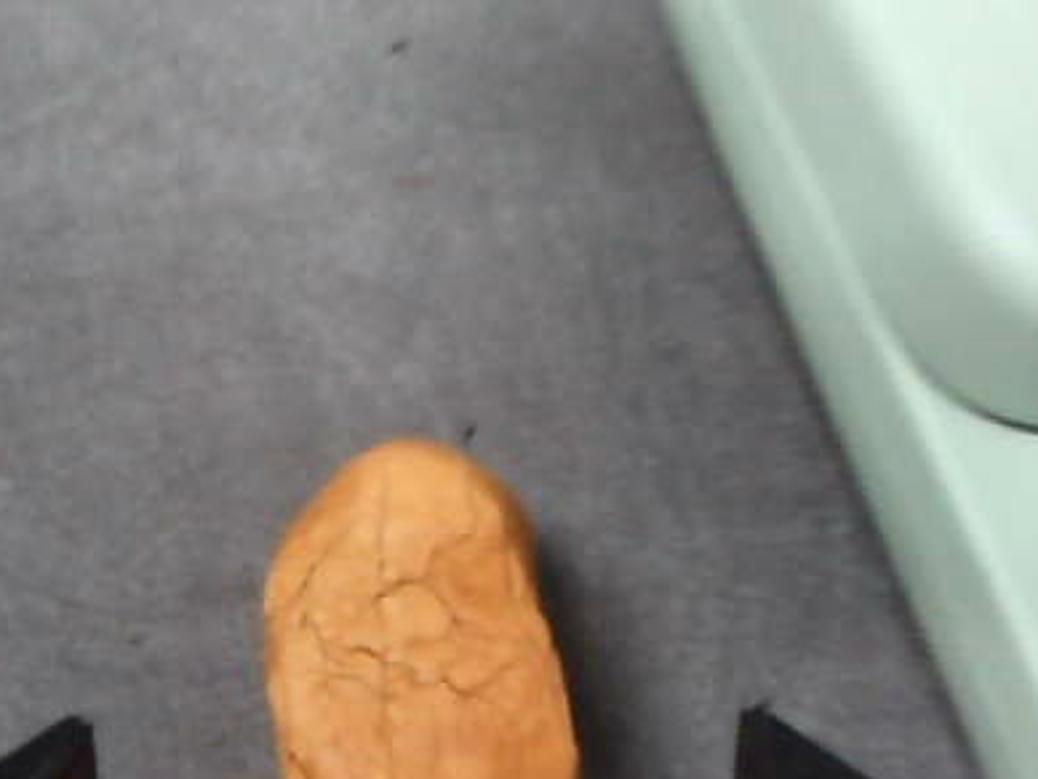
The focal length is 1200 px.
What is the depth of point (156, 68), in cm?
30.5
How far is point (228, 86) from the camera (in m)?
0.303
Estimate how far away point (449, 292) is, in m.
0.277
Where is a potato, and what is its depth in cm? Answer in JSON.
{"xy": [420, 702], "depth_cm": 18.9}
